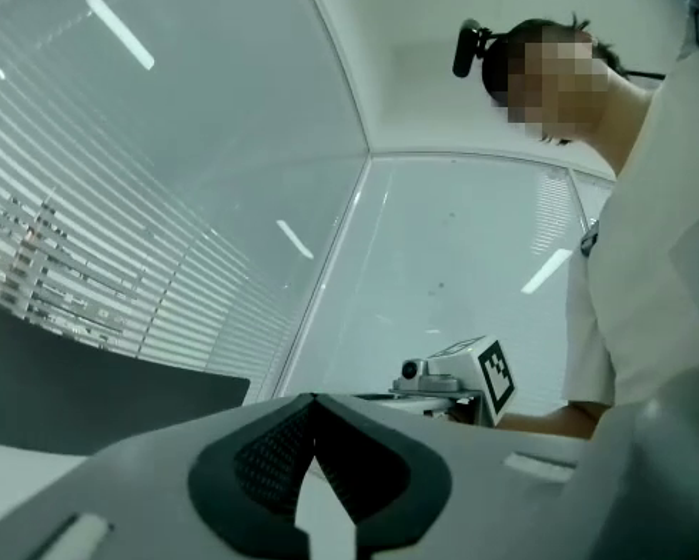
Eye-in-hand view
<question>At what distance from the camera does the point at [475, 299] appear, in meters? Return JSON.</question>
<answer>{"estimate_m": 0.750}</answer>
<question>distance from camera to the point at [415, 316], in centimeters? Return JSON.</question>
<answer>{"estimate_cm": 78.2}</answer>
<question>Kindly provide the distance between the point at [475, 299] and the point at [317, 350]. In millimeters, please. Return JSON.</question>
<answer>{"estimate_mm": 627}</answer>
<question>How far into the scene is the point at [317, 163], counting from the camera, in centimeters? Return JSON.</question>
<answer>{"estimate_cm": 77.4}</answer>
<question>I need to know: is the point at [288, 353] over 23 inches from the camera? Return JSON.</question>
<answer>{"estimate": true}</answer>
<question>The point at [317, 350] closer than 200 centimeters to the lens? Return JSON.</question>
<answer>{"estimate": true}</answer>
